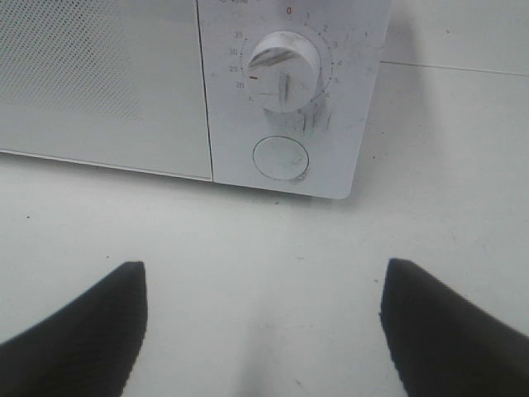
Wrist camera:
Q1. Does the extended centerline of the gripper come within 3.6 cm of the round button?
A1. Yep

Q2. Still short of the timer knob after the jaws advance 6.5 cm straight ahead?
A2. Yep

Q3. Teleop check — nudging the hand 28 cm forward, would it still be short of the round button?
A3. Nope

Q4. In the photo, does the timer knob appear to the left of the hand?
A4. Nope

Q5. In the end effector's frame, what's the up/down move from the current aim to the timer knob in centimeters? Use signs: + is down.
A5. -5.1

